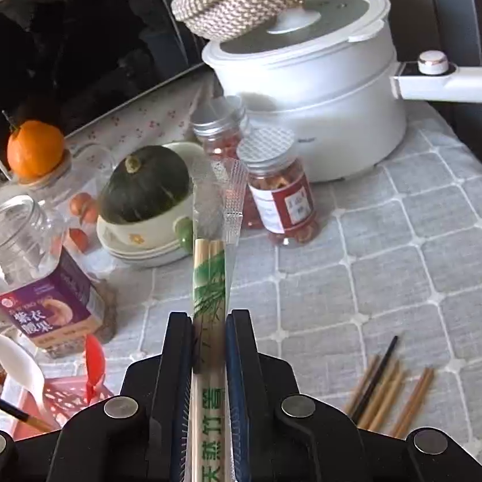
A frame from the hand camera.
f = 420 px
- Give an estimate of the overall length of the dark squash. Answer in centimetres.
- 11.7 cm.
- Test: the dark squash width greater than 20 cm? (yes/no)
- No.
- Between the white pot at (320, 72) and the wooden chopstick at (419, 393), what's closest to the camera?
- The wooden chopstick.
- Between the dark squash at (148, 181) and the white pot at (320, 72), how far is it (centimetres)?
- 22.3 cm.
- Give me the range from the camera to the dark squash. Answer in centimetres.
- 47.4 cm.
